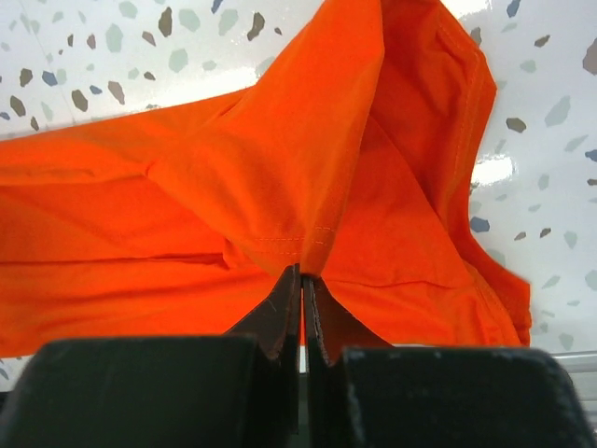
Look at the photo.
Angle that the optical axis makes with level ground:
65 degrees
